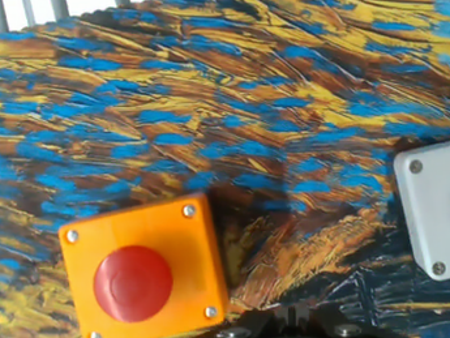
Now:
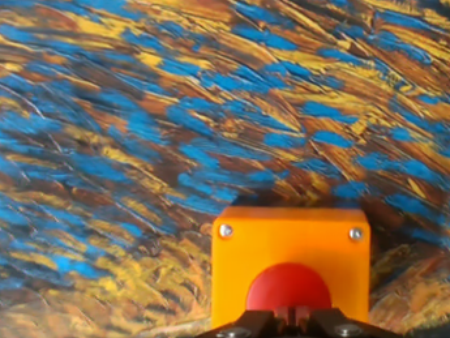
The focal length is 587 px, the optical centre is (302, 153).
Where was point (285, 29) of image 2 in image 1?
[106, 52]
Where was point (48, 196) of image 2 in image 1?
out of view
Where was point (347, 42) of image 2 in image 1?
[164, 51]
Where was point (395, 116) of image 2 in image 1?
[223, 107]
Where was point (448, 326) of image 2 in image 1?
[315, 281]
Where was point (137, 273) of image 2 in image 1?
[23, 302]
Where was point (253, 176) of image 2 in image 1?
[110, 189]
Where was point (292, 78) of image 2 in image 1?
[123, 94]
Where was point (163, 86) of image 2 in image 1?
[9, 127]
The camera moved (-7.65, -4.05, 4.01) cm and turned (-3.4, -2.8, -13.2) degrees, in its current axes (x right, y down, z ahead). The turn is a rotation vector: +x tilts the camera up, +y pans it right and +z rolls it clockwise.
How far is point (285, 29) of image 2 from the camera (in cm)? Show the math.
Same point in image 1: (106, 52)
Lens distortion: small
Without the rotation = (106, 52) rotated by (3.4, 2.8, 13.2) degrees = (167, -21)
Disparity in x = 167 - 285 = -118 px
Pixels from centre = 167 - 302 = -135 px
Depth = (focal length * move right - pixels from centre * move ahead) / disparity = (587 * (-7.65) - (-135) * 4.01) / (-118) = (-4490.55 - (-541.35)) / (-118) = -3949.2 / (-118) = 33.5 cm
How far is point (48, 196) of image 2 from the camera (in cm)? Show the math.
Same point in image 1: out of view, so can't triangulate
Depth ≈ 35.5 cm
